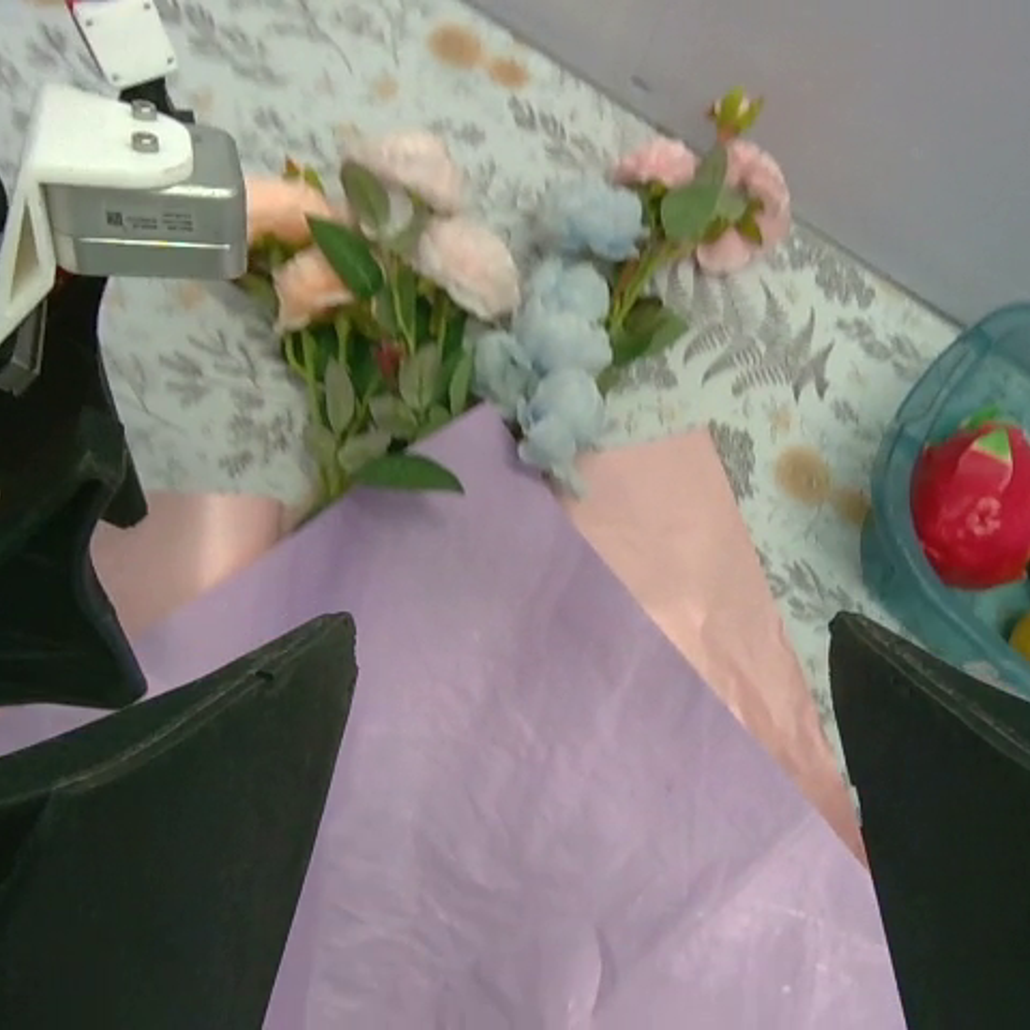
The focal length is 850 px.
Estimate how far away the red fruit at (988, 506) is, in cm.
48.8
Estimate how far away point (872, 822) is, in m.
0.126
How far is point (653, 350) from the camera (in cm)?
54.4
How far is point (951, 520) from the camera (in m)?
0.469
